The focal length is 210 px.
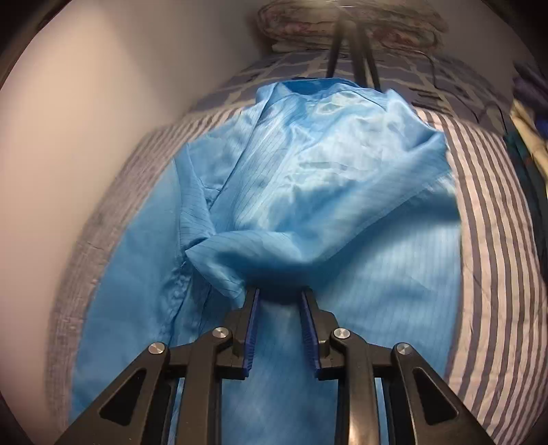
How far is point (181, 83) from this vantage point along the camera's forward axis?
0.38 meters

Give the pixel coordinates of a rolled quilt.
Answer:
[302,23]

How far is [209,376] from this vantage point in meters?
0.05

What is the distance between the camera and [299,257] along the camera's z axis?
0.364 feet

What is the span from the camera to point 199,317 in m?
0.13

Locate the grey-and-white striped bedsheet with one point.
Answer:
[486,205]

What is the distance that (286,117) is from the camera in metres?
0.20

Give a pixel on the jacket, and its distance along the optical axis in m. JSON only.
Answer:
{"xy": [325, 154], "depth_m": 0.165}

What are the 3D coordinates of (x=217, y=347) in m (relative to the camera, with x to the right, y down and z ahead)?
(-0.021, 0.041, 0.066)

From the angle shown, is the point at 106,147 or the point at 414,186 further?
the point at 106,147

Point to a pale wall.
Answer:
[85, 136]

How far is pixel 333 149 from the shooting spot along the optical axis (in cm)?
16.5

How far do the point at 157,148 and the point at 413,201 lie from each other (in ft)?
1.22

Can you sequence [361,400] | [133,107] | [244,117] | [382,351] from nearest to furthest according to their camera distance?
[361,400] < [382,351] < [244,117] < [133,107]

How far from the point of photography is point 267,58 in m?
0.56

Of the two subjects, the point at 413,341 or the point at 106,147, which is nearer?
the point at 413,341

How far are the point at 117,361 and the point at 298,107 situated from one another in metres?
0.33

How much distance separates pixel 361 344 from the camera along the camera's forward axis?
0.215 feet

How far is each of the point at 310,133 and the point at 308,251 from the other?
0.14m

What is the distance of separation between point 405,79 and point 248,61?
55.6 centimetres

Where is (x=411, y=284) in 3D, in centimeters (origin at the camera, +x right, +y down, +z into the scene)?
(7.8, 2.8, 9.8)
